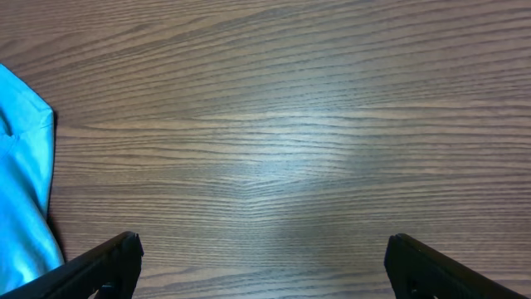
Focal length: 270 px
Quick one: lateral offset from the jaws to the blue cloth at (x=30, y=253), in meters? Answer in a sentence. Seen from the wrist camera, the blue cloth at (x=30, y=253) is offset from the fingertips by 0.264 m left.
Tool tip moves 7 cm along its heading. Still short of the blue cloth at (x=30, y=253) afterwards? Yes
